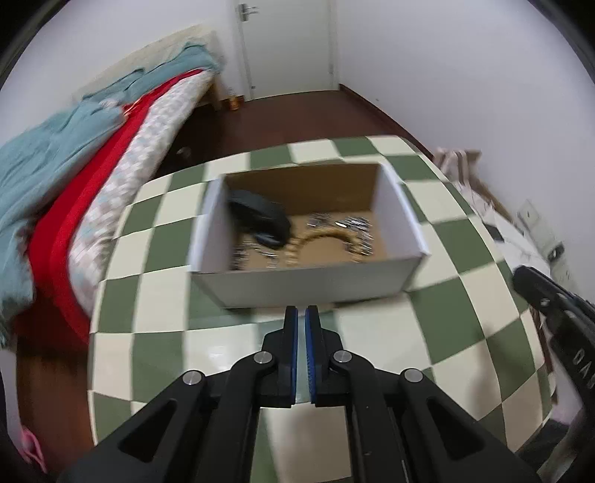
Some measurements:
- The spot at pixel (254, 96) is how far from the camera? Answer in a sentence.
- It's roughly 1750 millimetres from the lens.
- Between the spot at pixel (308, 422) and the spot at pixel (175, 164), what's closest to the camera? Tell me briefly.
- The spot at pixel (308, 422), by the look of it.
- Please report the distance between the lens and the spot at pixel (328, 209). Tell me briefly.
- Somewhere near 263 millimetres.
